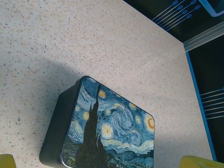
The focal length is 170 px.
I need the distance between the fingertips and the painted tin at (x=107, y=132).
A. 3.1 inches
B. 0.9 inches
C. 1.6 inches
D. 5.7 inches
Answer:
D.
